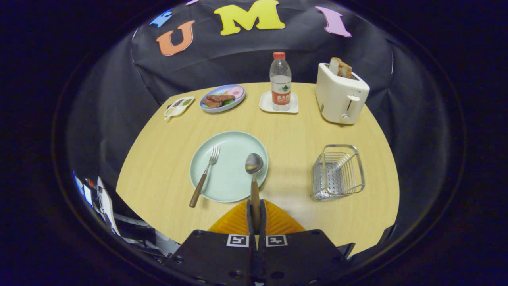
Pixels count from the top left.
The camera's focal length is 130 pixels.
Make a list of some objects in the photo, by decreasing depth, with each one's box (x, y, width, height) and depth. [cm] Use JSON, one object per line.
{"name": "white square tray", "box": [259, 91, 40, 23], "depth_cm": 45.4}
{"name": "fork with brown handle", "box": [189, 145, 31, 63], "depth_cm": 34.7}
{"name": "light green plate", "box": [190, 131, 78, 72], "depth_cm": 29.3}
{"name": "plastic water bottle", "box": [270, 52, 21, 59], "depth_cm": 28.2}
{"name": "white toaster", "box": [316, 63, 53, 61], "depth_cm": 27.0}
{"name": "metal wire basket", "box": [312, 145, 53, 56], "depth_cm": 26.1}
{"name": "bread slice", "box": [329, 57, 23, 22], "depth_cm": 25.0}

